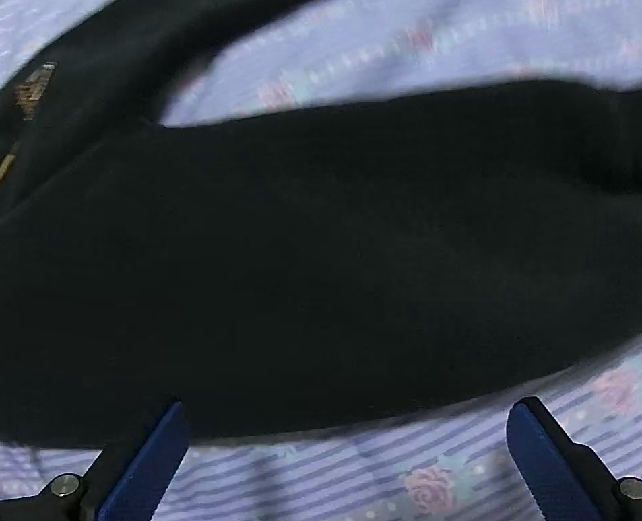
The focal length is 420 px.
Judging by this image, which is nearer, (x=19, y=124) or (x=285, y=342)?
(x=285, y=342)

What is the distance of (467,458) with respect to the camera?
137 millimetres

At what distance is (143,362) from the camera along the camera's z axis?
0.525ft

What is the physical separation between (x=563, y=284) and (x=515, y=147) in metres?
0.059

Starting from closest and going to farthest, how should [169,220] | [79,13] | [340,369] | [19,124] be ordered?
[340,369], [169,220], [19,124], [79,13]

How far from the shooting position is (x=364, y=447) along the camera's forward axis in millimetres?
147

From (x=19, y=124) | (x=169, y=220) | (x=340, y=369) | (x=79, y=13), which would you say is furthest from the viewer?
(x=79, y=13)

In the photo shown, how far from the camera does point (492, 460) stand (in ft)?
0.440

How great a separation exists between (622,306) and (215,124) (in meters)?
0.193

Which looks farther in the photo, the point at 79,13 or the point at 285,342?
the point at 79,13

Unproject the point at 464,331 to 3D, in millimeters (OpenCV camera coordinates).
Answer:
(47, 23, 129)

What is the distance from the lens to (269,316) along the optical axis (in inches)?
5.87

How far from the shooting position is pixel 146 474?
81mm

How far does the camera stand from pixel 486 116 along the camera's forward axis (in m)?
0.155

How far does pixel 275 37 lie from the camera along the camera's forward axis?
0.746 feet

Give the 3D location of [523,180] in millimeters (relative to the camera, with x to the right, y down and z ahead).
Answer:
(79, -32, 148)

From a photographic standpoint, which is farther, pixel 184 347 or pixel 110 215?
pixel 110 215

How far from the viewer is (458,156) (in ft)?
0.509

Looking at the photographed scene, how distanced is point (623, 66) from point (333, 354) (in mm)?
224

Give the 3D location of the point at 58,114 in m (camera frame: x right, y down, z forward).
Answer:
(-0.174, -0.097, 0.222)

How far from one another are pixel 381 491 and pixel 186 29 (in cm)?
26.8

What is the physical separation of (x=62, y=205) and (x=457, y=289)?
0.644 feet
